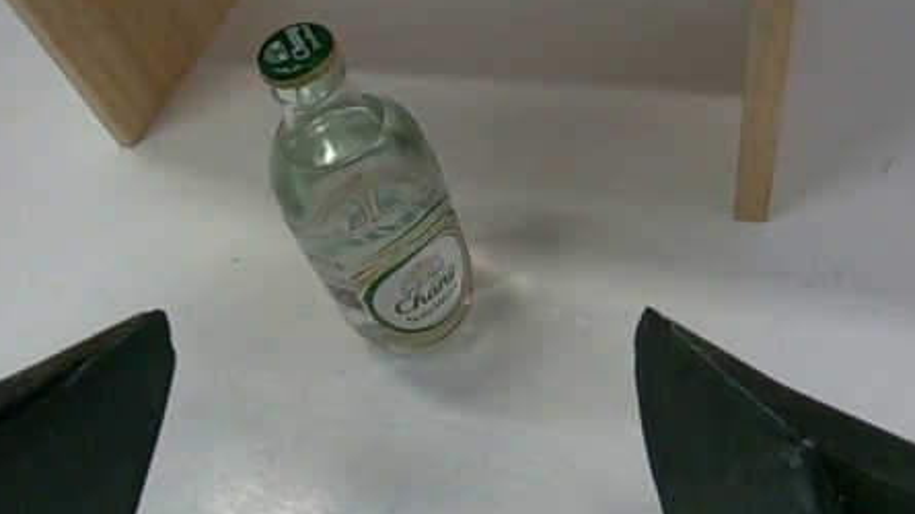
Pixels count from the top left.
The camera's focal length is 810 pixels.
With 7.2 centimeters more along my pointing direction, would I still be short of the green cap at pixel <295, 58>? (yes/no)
Yes
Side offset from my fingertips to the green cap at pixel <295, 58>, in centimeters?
3.9 centimeters to the left
